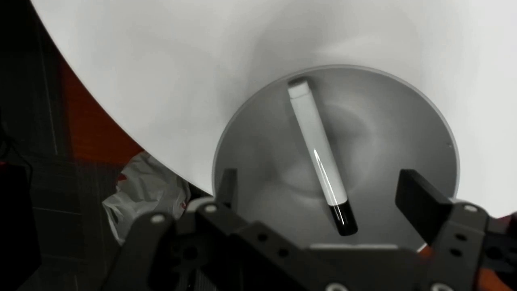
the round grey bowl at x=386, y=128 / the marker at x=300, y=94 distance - 0.092m
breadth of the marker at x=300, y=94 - 0.016m
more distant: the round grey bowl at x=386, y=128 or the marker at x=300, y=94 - The round grey bowl
